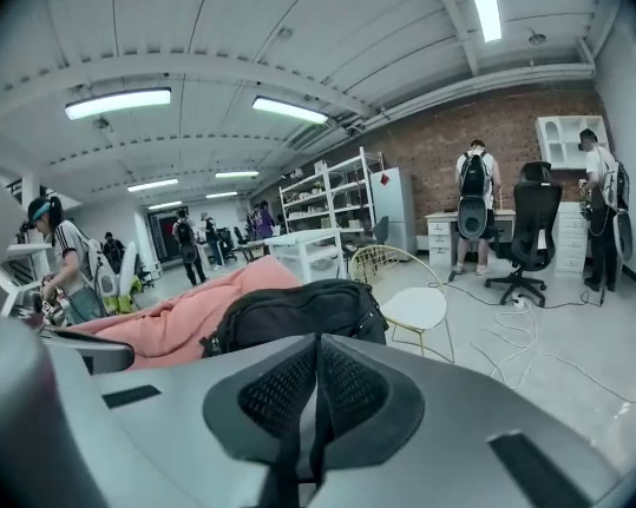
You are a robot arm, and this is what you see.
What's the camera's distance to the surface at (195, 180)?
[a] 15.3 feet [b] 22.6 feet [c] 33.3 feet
[a]
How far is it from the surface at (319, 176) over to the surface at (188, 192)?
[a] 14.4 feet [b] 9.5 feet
[a]
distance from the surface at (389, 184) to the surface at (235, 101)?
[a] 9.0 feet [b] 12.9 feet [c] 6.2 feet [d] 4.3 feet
[a]
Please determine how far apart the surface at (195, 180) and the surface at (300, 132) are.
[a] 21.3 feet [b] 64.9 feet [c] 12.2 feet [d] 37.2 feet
[c]
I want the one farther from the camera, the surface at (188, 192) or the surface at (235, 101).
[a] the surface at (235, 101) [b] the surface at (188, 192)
[b]
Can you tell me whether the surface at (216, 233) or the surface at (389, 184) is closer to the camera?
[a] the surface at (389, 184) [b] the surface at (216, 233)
[a]
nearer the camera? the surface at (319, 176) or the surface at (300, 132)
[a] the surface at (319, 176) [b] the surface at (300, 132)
[b]
